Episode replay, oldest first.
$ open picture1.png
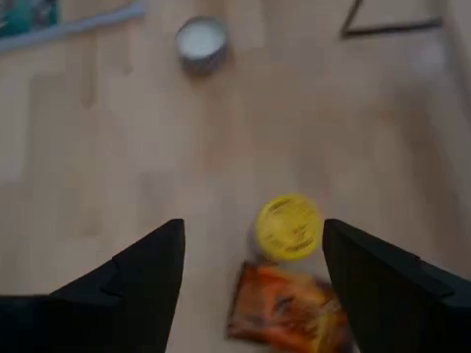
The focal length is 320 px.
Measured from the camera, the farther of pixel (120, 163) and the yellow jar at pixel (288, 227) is pixel (120, 163).
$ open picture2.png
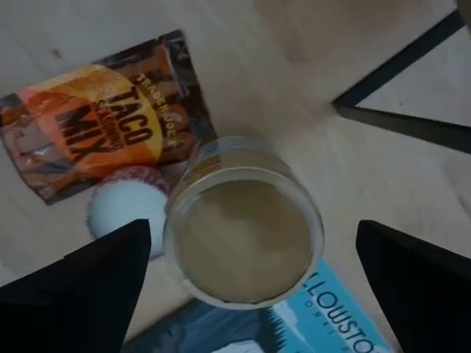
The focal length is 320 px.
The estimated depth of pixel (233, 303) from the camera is 12.3 cm.
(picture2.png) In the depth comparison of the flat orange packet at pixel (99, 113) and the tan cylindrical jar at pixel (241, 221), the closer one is the tan cylindrical jar.
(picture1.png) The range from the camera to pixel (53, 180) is 34.9 cm.
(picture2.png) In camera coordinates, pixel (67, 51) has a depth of 19.4 cm.
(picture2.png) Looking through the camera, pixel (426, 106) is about 21.1 cm away.
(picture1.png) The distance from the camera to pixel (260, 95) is 38.4 cm.
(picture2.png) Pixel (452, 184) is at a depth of 22.9 cm.
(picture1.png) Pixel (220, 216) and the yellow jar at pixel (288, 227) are 12.3 cm apart.
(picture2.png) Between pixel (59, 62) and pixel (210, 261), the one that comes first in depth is pixel (210, 261).
